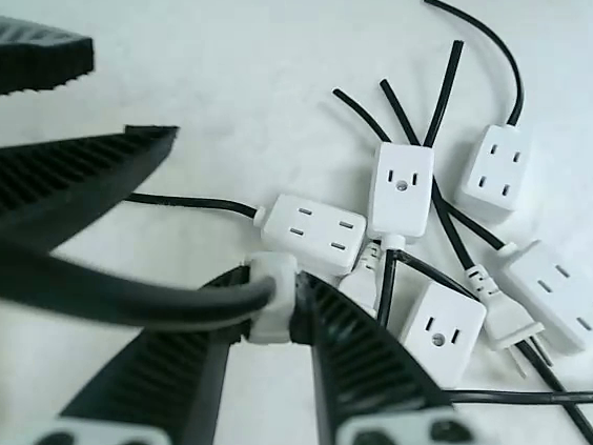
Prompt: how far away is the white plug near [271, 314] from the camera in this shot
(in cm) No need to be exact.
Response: approx. 12 cm

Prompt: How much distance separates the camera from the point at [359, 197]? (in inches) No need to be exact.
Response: approx. 10 in

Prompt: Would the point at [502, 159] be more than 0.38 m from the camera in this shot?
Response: no

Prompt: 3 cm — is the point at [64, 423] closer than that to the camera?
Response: no

